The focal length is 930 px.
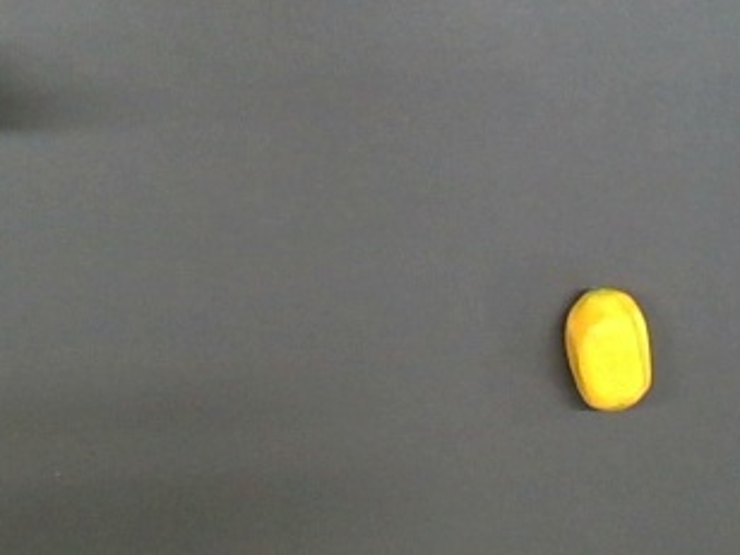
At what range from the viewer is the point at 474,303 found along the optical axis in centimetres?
61.6

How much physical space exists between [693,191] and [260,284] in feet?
0.95

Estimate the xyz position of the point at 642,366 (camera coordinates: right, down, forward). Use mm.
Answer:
(173, 56, 583)

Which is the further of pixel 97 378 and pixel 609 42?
pixel 97 378

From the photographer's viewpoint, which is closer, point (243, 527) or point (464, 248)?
point (464, 248)

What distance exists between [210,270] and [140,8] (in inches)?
6.81

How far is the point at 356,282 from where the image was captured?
616 mm

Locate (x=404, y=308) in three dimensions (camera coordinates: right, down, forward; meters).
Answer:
(0.023, 0.021, 0.619)

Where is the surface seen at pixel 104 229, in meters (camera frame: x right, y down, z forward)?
(-0.174, -0.032, 0.615)

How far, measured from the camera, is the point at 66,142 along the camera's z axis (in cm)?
60.5

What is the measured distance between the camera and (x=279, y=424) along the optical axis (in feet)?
2.09

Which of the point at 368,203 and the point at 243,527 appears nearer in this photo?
the point at 368,203

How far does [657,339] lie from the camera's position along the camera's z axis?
0.62 m

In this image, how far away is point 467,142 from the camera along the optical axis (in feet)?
1.96

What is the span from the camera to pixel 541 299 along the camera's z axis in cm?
61.5

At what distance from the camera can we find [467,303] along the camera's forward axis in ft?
2.02

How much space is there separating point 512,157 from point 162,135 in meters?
0.23

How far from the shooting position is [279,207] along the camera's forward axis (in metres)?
0.61

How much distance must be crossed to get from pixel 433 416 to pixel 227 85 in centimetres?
25.9

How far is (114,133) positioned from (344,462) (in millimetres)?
268

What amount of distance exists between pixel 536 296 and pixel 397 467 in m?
0.15
